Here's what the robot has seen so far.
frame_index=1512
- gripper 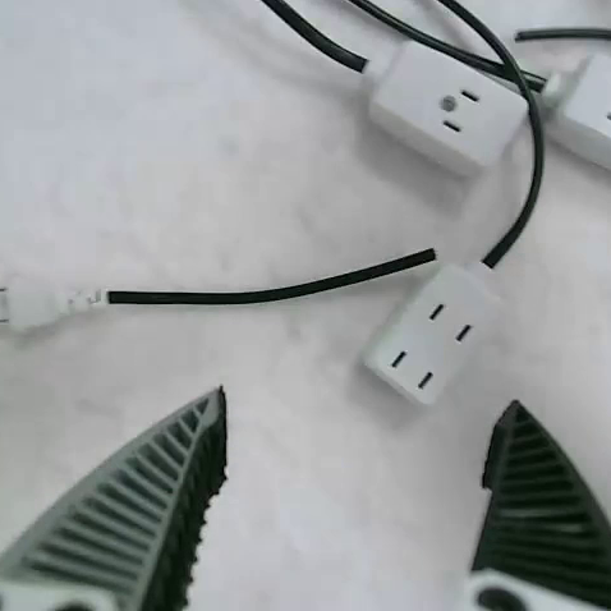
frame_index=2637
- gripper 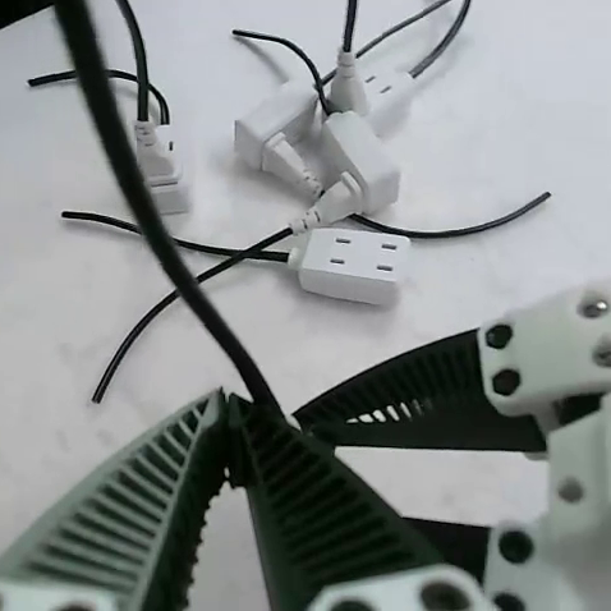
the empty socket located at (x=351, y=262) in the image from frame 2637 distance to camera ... 9.6 inches
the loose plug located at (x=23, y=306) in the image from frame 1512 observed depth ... 8.5 inches
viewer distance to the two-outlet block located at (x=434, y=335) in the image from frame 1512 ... 8.1 inches
